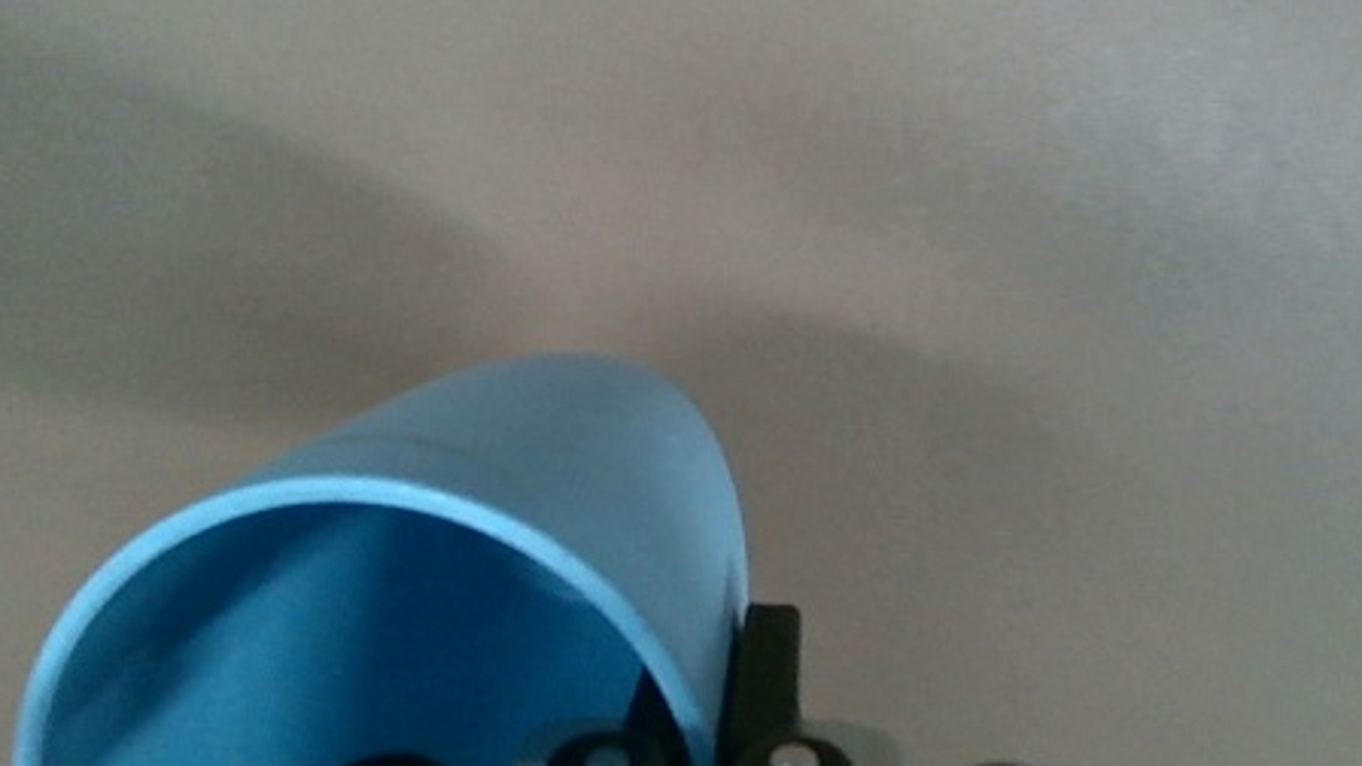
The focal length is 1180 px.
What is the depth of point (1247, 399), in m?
0.33
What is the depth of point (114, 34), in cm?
25.7
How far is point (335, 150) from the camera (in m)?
0.27
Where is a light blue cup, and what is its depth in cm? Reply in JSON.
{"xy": [451, 582], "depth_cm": 21.6}
